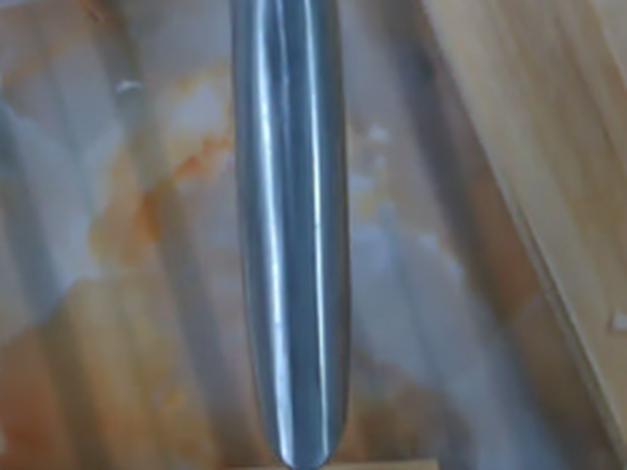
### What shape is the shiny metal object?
Long and narrow with a rounded end

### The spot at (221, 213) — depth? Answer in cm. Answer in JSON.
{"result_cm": 32.3}

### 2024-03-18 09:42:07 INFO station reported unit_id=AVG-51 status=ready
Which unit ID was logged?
AVG-51

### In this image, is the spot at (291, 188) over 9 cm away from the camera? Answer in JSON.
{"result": true}

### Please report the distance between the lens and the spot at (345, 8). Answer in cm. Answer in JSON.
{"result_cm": 32.6}

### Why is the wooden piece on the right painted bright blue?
It isn't blue; the wooden piece on the right is a light tan colour.

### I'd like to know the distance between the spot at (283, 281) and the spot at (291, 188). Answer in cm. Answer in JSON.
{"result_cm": 1.3}

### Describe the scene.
A shiny silver metal piece, long with a rounded end, extends down from the top of the view. Behind it is a marbled surface in grey, white and orange tones with soft shadows across it. A light wooden piece runs along the right side.

